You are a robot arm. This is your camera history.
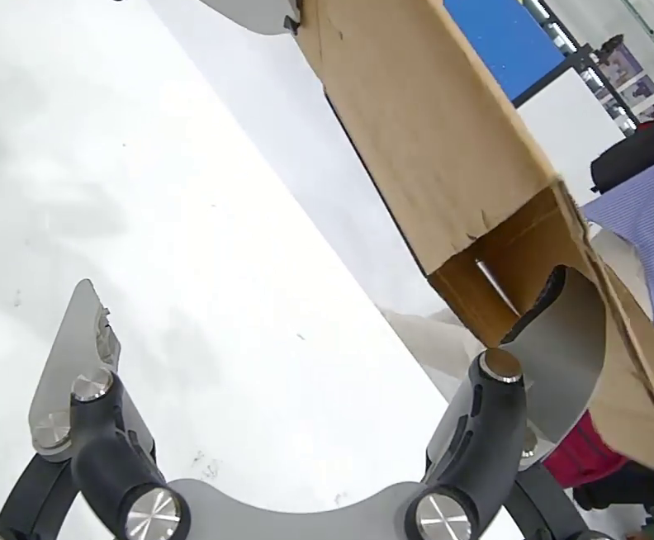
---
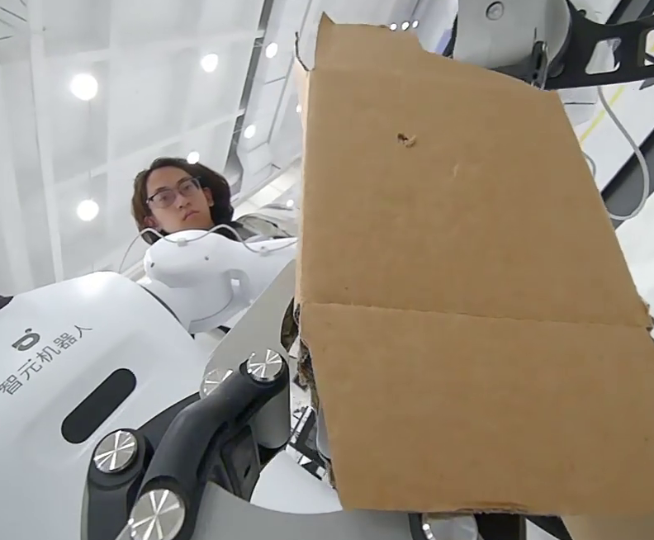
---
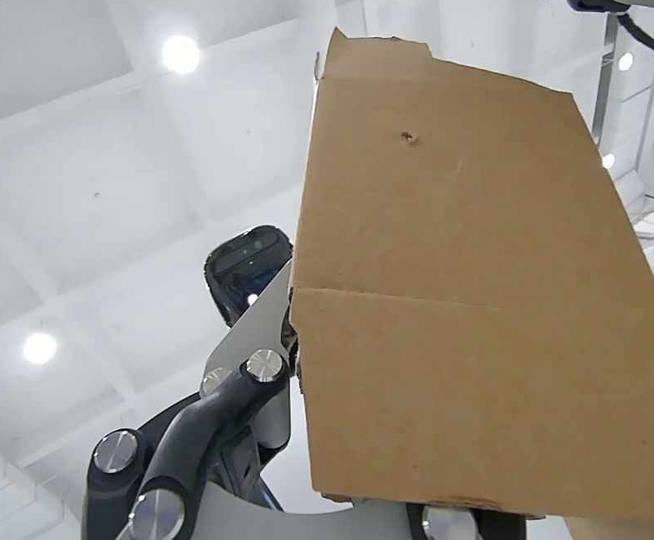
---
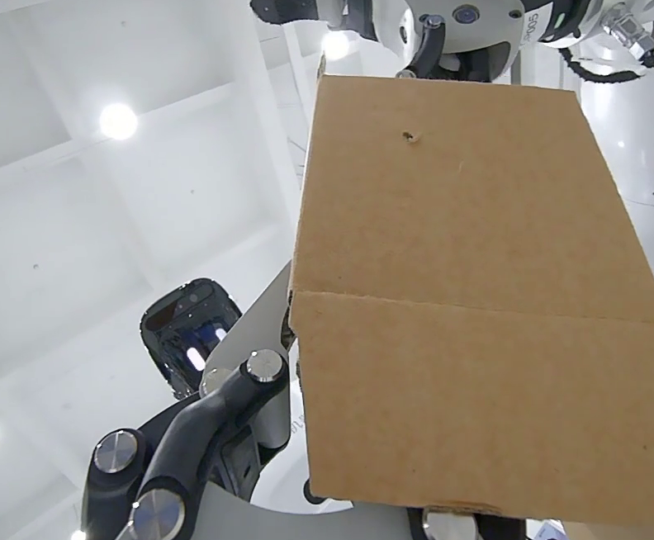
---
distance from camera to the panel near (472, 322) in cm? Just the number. 7.6
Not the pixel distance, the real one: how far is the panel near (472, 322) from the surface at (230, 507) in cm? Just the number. 5.2
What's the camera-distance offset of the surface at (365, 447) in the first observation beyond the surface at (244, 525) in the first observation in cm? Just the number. 35.7
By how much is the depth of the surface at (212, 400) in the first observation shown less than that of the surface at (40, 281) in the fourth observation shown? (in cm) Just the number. 338.7
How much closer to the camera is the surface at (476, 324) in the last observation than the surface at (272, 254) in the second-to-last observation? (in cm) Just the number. 54.2
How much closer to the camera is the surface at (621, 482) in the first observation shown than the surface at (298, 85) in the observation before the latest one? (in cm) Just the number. 198.5
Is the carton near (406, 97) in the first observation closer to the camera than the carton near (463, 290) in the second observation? no
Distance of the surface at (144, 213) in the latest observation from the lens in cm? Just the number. 386.6
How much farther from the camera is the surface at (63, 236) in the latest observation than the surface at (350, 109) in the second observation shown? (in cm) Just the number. 356.4
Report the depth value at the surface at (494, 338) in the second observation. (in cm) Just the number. 7.2
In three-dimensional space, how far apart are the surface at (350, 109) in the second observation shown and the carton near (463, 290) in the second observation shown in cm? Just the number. 6.3
